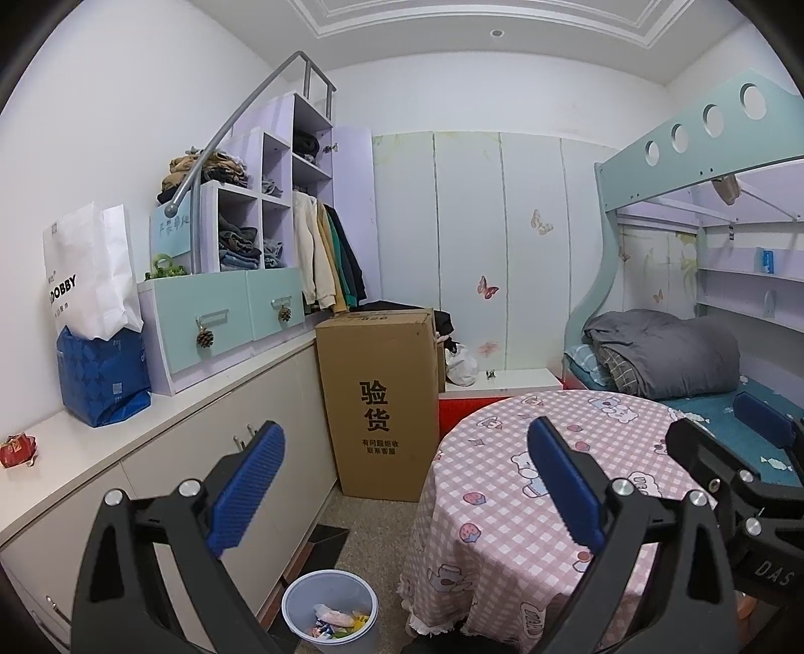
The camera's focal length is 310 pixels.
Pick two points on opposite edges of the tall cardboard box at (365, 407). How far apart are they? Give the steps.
Physical span: about 45.8 cm
Edges: (326, 410), (437, 404)
Apparent span = sqrt((437 - 326)^2 + (410 - 404)^2) = 111 px
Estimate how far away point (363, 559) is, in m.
0.94
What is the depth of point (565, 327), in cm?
171.3
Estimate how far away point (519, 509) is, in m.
0.34
